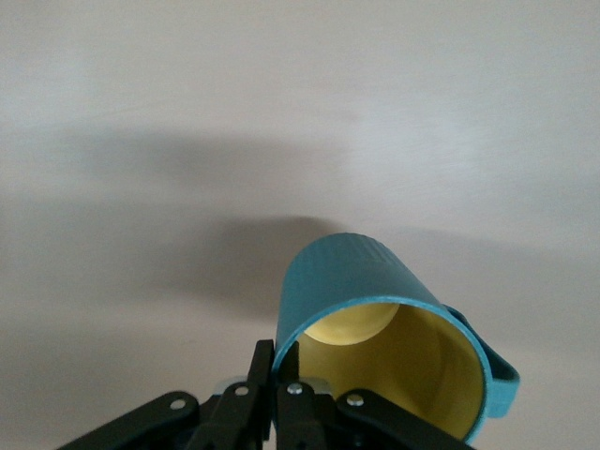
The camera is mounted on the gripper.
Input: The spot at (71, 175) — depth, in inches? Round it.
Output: Approximately 11 in
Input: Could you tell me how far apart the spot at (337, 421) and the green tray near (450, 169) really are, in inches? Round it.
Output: I don't see any green tray in this image.
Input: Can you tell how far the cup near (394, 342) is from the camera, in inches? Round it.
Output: Approximately 9 in
